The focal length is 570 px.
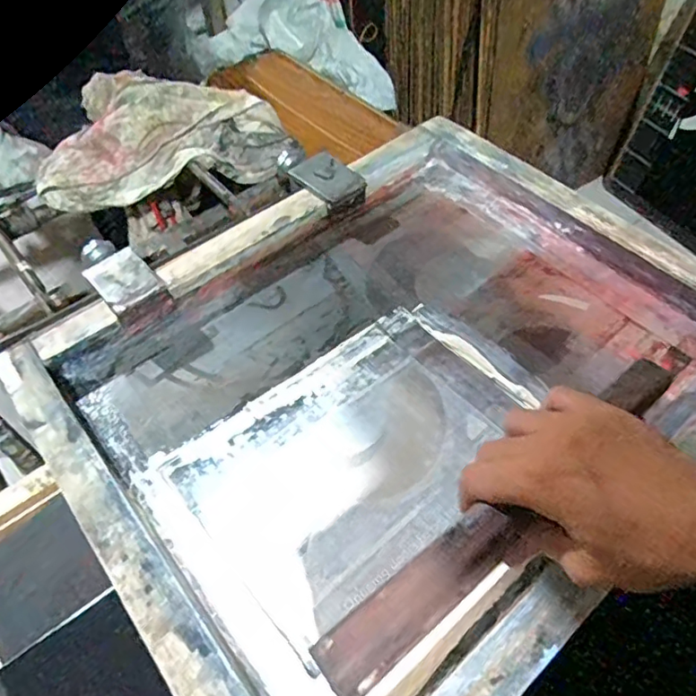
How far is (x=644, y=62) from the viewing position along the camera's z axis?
1568 millimetres

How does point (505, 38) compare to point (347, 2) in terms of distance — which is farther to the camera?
point (347, 2)

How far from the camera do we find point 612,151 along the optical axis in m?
1.68

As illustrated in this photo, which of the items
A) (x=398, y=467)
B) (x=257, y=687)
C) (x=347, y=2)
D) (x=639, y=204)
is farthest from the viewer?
(x=639, y=204)

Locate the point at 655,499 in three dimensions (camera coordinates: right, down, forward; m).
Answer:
(0.145, 0.071, 0.267)

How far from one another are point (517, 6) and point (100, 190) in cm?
102.7

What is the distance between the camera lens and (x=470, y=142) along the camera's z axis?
66.6 centimetres

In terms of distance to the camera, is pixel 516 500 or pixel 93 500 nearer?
pixel 516 500

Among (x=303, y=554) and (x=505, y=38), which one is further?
(x=505, y=38)

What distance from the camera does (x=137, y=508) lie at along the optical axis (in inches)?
17.71

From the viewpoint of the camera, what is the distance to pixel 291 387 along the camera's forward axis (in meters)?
0.51

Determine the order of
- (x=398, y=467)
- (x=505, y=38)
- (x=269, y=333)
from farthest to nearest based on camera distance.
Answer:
1. (x=505, y=38)
2. (x=269, y=333)
3. (x=398, y=467)

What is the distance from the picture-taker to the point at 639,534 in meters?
0.27

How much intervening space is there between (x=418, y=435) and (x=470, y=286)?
0.601 ft

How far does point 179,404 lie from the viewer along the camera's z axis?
1.676ft

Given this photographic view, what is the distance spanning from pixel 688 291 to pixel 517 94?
42.69 inches

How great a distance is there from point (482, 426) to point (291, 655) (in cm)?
23.2

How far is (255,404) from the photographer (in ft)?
1.66

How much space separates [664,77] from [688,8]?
0.19m

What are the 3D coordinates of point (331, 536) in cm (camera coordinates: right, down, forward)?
(-1.3, 14.3, 43.1)

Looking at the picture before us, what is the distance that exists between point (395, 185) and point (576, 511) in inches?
19.00

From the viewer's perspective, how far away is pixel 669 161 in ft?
5.26

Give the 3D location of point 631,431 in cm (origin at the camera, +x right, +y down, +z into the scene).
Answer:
(14.5, 4.3, 29.1)
